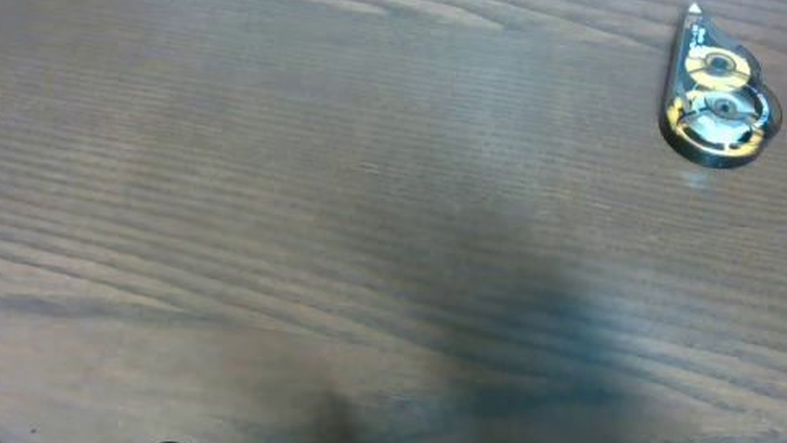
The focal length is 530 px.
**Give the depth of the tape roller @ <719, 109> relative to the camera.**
The tape roller @ <719, 109> is at a depth of 225 mm.

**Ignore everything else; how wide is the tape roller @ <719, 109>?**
The tape roller @ <719, 109> measures 56 mm across.

